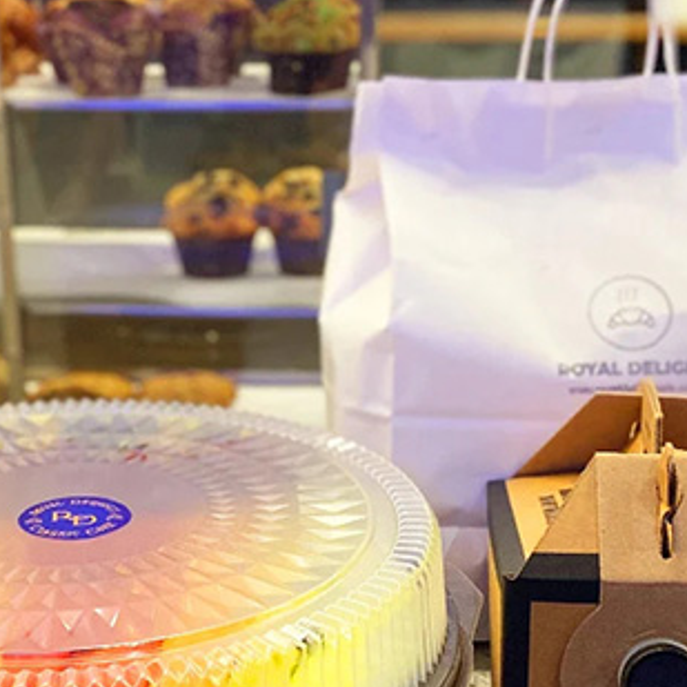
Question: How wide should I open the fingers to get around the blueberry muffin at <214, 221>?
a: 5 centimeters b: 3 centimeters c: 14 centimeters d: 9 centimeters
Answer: d

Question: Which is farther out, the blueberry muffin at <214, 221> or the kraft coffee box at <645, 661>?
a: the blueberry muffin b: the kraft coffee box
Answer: a

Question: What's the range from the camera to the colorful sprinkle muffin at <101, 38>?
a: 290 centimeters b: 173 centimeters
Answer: b

